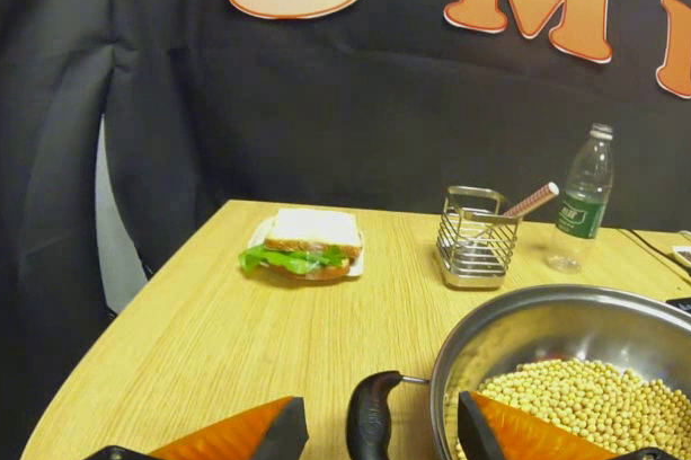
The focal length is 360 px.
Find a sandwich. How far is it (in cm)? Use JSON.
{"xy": [309, 249], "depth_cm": 36.8}
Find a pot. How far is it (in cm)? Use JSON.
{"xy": [584, 323], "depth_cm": 26.5}
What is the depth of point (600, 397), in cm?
21.8
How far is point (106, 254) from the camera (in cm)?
54.8
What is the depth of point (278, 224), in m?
0.399
